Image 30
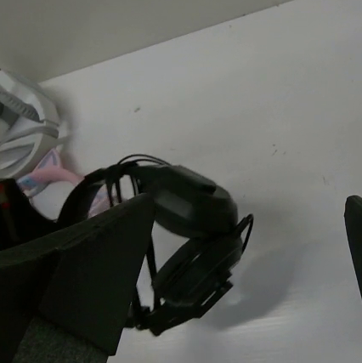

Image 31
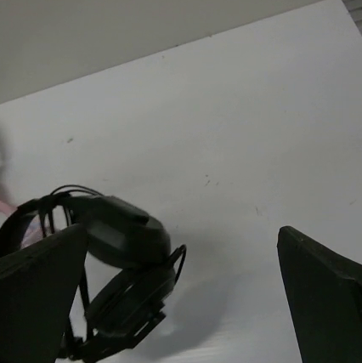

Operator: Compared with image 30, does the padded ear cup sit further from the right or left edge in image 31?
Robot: right
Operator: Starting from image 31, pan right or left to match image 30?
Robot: left
